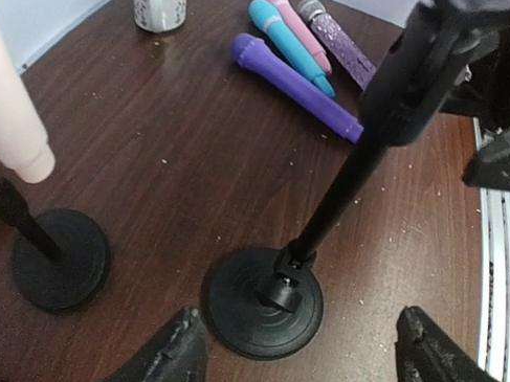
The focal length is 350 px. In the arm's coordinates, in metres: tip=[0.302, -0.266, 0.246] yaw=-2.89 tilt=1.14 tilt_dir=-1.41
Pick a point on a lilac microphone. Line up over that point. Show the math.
Lilac microphone: pixel (250, 51)
Spot straight below the gripper: (249, 370)
Offset right in the image ≈ -0.037 m
Offset up in the image ≈ 0.390 m
Image right, in the arm's axes = (cos(yaw), sin(yaw)) = (cos(-2.89), sin(-2.89)) = (-0.969, -0.249)
Image up, in the arm's axes = (-sin(yaw), cos(yaw)) = (0.249, -0.969)
Move = offset right × image right + offset up × image up = -0.037 × (-0.969, -0.249) + 0.390 × (0.249, -0.969) = (0.133, -0.369) m
Goal = tip + move = (0.302, -0.266) + (0.133, -0.369) = (0.435, -0.635) m
Distance to move = √(0.133² + (-0.369)²) = 0.392 m
Lined up before the move (within 0.02 m)? 0.392 ≥ 0.02, so no
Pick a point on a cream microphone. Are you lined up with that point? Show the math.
Cream microphone: pixel (20, 132)
Spot straight below the gripper: (249, 370)
Offset right in the image ≈ -0.133 m
Offset up in the image ≈ 0.068 m
Image right, in the arm's axes = (cos(yaw), sin(yaw)) = (cos(-2.89), sin(-2.89)) = (-0.969, -0.249)
Image up, in the arm's axes = (-sin(yaw), cos(yaw)) = (0.249, -0.969)
Move = offset right × image right + offset up × image up = -0.133 × (-0.969, -0.249) + 0.068 × (0.249, -0.969) = (0.146, -0.033) m
Goal = tip + move = (0.302, -0.266) + (0.146, -0.033) = (0.448, -0.299) m
Distance to move = √(0.146² + (-0.033)²) = 0.150 m
Lined up (within 0.02 m)? 0.150 ≥ 0.02, so no
